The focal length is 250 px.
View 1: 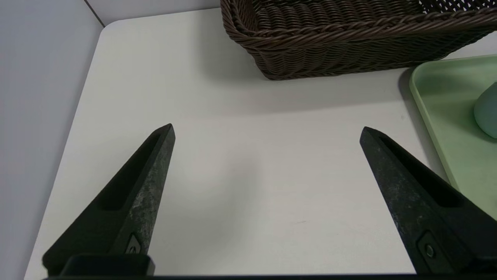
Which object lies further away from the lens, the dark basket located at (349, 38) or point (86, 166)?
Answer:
point (86, 166)
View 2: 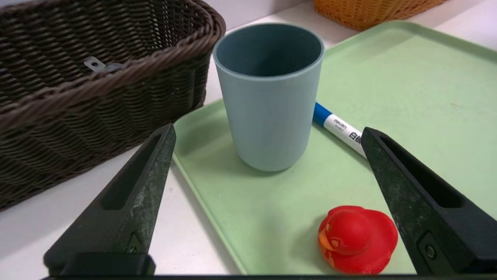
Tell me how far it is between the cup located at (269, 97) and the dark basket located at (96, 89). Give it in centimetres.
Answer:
11.7 centimetres
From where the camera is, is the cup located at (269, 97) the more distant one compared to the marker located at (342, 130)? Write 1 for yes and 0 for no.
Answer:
0
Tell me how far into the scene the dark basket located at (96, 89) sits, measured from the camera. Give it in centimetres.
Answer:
16.9 centimetres
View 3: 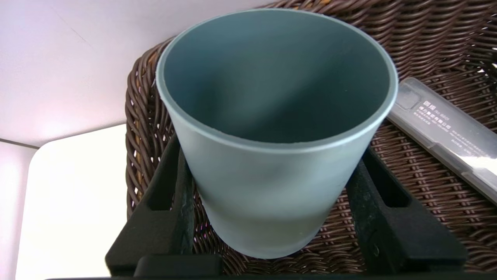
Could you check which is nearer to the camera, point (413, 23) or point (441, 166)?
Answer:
point (413, 23)
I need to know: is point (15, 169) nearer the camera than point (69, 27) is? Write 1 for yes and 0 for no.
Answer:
0
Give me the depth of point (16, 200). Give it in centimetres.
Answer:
28.7 centimetres
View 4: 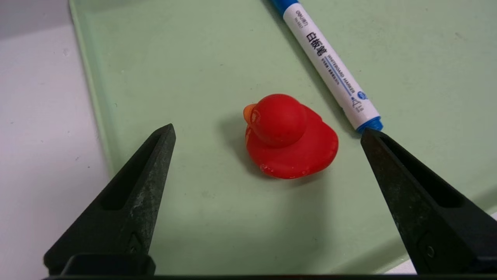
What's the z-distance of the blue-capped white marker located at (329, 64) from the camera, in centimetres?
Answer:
16.7 centimetres
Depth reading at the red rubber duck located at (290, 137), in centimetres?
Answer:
12.6 centimetres
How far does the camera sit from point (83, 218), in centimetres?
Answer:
6.9 centimetres
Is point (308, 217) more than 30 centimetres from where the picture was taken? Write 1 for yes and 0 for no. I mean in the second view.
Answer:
0
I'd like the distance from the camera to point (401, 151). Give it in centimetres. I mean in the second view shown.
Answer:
9.7 centimetres
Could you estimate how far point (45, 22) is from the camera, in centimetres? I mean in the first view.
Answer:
30.6 centimetres
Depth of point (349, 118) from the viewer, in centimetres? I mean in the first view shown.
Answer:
29.1 centimetres
